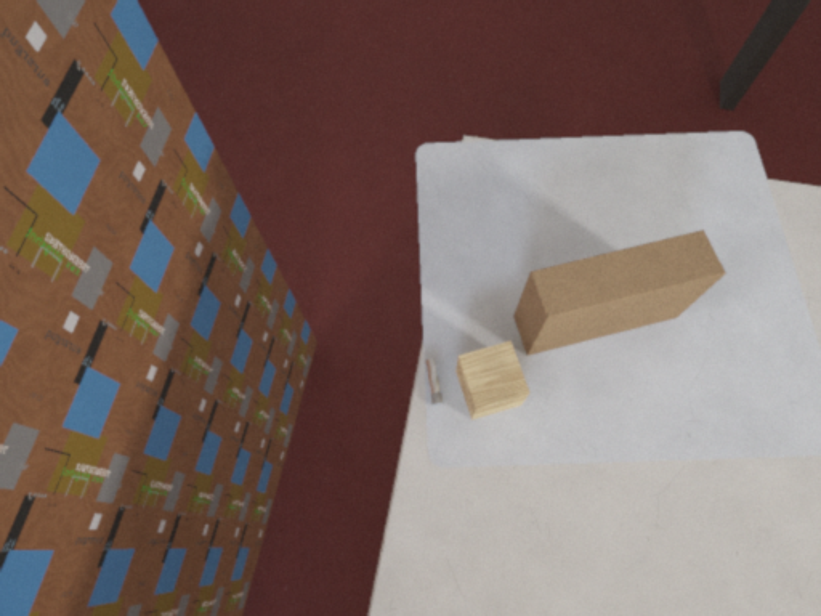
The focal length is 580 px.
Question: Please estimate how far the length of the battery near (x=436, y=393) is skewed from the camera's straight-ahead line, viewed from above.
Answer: 4°

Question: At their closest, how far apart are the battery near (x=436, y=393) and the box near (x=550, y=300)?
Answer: 3 in

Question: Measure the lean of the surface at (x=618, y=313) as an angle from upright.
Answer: 0°

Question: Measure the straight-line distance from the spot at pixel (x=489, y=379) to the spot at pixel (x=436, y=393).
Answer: 2 in

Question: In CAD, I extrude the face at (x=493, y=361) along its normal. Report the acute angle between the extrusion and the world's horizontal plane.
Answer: 90°

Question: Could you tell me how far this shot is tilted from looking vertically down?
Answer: 22°

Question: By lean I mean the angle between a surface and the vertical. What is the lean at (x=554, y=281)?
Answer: 90°

